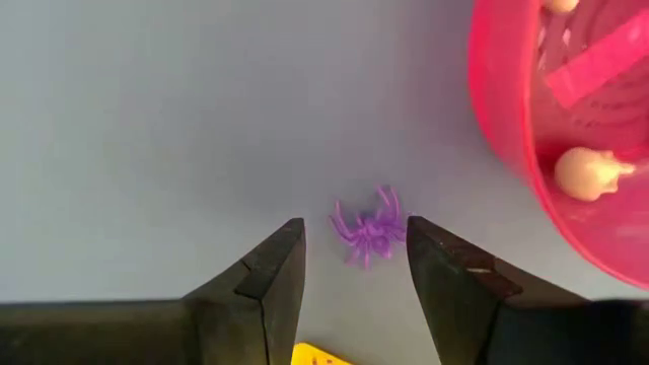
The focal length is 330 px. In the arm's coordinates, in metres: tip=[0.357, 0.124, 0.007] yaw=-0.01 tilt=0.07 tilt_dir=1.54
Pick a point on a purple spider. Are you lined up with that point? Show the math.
Purple spider: at (370, 228)
Where the gripper would land: (351, 224)
Offset right in the image: about 0.007 m
Offset up in the image: about -0.002 m
Image right, in the arm's axes = (cos(yaw), sin(yaw)) = (cos(-0.01), sin(-0.01)) = (1.000, -0.010)
Image up, in the arm's axes = (-sin(yaw), cos(yaw)) = (0.010, 1.000)
Move = offset right * image right + offset up * image up = 0.007 * (1.000, -0.010) + (-0.002) * (0.010, 1.000) = (0.007, -0.002) m
Goal = tip + move = (0.357, 0.124) + (0.007, -0.002) = (0.364, 0.122) m
Distance to move = sqrt(0.007^2 + (-0.002)^2) = 0.007 m
Lined up (within 0.02 m)? 0.007 < 0.02, so yes
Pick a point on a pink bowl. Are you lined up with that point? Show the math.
Pink bowl: at (568, 132)
Where the gripper would land: (351, 224)
Offset right in the image: about 0.070 m
Offset up in the image: about 0.034 m
Image right, in the arm's axes = (cos(yaw), sin(yaw)) = (cos(-0.01), sin(-0.01)) = (1.000, -0.010)
Image up, in the arm's axes = (-sin(yaw), cos(yaw)) = (0.010, 1.000)
Move = offset right * image right + offset up * image up = 0.070 * (1.000, -0.010) + 0.034 * (0.010, 1.000) = (0.070, 0.033) m
Goal = tip + move = (0.357, 0.124) + (0.070, 0.033) = (0.427, 0.157) m
Distance to move = sqrt(0.070^2 + 0.033^2) = 0.077 m
Lined up (within 0.02 m)? 0.077 >= 0.02, so no
